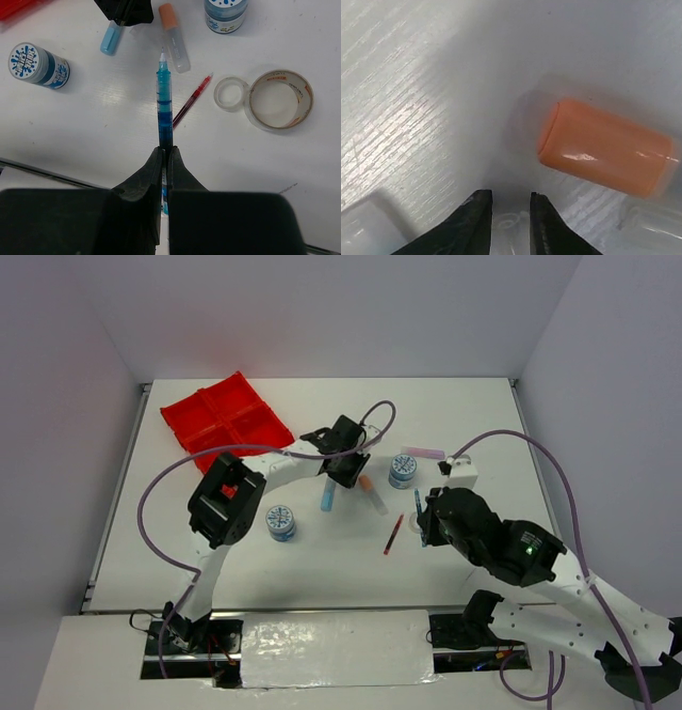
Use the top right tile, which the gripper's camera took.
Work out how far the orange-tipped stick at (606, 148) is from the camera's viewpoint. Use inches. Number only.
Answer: 5.1
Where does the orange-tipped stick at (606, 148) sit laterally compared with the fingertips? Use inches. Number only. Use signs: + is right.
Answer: 1.3
